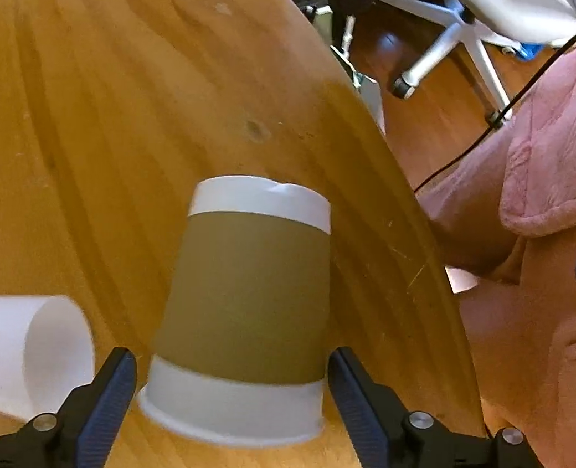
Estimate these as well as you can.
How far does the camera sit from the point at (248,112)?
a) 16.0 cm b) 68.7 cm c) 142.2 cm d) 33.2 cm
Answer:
a
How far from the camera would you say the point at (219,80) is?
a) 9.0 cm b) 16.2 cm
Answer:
b
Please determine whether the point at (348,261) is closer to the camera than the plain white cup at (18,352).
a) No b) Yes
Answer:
a
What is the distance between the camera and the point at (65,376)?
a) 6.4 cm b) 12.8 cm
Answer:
b
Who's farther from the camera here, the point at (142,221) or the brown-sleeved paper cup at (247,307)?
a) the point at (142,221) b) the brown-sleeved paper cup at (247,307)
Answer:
a
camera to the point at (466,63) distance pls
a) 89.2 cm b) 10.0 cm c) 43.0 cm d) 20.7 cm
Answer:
a
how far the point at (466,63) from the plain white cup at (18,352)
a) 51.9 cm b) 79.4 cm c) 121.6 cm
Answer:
c
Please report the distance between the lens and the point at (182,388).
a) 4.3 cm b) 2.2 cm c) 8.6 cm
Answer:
c
